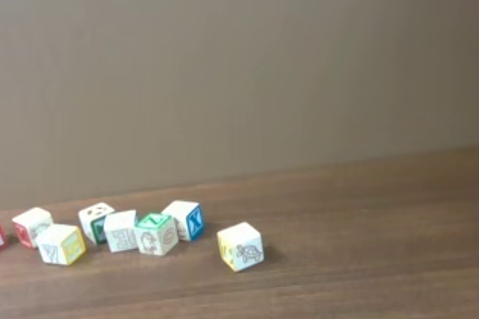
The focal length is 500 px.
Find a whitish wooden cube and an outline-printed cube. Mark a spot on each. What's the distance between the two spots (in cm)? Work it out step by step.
Whitish wooden cube: at (241, 243), depth ~ 44.5 cm
Outline-printed cube: at (156, 234), depth ~ 48.2 cm
Offset in the image plane ~ 8.5 cm
Depth offset = 48.2 - 44.5 = 3.7 cm
Straight-line distance = sqrt(offset in the image plane**2 + depth offset**2) = sqrt(8.5**2 + 3.7**2) = 9.3 cm
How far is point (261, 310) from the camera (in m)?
0.397
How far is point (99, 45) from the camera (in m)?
0.559
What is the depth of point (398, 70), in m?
0.601
